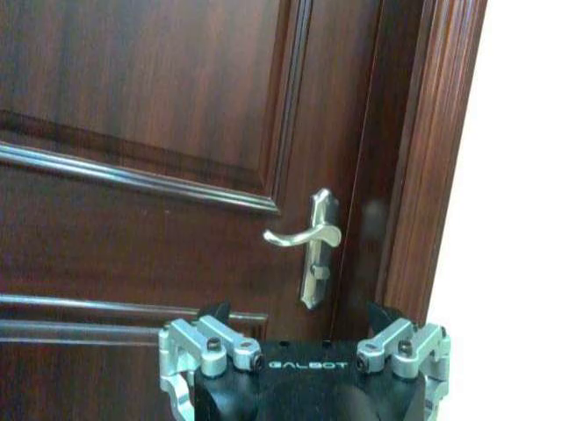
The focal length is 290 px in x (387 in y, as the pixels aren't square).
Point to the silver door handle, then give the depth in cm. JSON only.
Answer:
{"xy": [310, 238], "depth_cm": 38.9}

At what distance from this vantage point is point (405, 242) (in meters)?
0.36

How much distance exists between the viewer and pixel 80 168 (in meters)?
0.34

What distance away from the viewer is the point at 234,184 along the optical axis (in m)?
0.40

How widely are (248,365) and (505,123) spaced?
0.47 m

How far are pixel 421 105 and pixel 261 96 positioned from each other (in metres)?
0.21

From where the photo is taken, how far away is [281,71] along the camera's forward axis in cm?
39.7

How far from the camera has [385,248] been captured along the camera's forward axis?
0.37 m

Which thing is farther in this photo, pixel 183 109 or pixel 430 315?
pixel 430 315

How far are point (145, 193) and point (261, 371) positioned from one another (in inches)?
11.94

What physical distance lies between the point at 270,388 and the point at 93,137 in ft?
1.12

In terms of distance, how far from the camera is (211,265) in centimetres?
40.0

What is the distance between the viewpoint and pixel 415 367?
120 mm

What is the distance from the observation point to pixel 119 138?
1.147 ft

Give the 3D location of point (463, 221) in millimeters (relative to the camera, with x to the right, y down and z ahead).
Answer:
(257, 8, 408)

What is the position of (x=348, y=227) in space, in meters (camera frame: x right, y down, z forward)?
(0.098, 0.016, 0.441)

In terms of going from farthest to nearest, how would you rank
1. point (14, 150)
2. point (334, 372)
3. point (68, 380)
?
point (68, 380), point (14, 150), point (334, 372)

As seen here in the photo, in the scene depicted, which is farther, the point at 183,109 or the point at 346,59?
the point at 346,59
